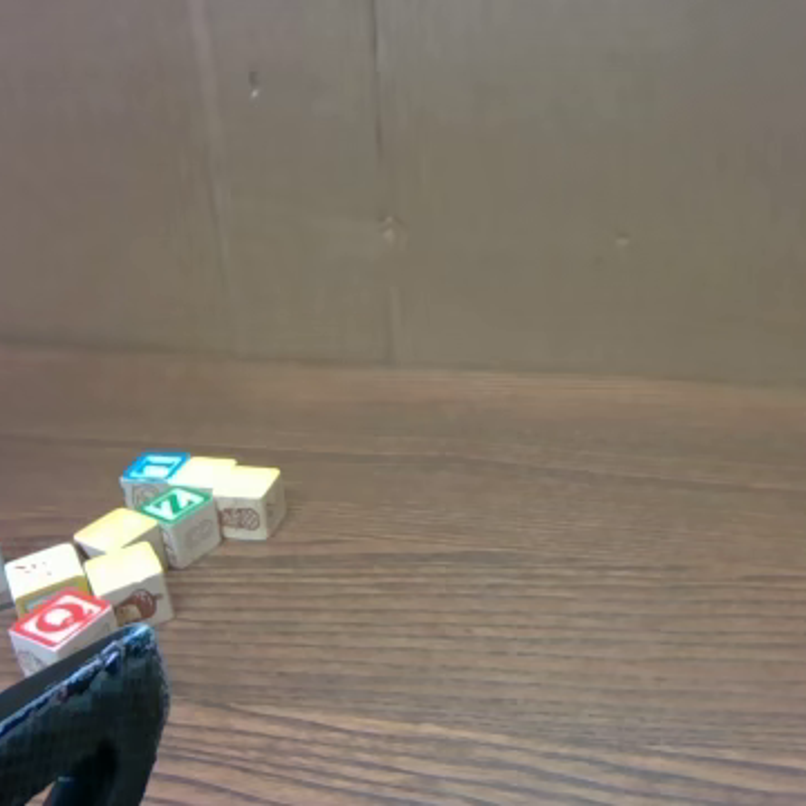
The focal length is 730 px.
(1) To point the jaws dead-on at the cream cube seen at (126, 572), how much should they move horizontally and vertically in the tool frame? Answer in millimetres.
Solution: left by 186 and down by 148
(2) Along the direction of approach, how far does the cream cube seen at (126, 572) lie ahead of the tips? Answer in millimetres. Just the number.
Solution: 208
